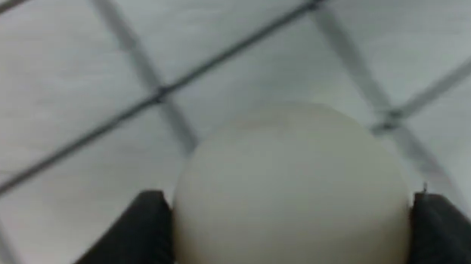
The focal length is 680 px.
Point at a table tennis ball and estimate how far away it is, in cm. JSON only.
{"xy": [293, 193], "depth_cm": 10.8}
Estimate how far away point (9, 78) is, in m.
0.171
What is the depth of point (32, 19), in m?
0.176
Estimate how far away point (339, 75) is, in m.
0.189
